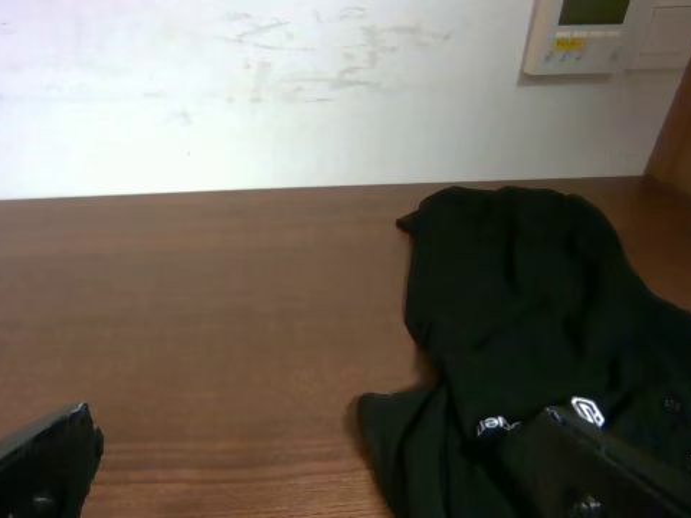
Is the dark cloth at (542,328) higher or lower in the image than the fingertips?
Higher
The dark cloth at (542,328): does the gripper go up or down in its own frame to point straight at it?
Down
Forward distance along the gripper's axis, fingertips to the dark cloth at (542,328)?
23 centimetres
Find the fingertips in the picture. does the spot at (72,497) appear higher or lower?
Lower
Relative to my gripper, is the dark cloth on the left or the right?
Right
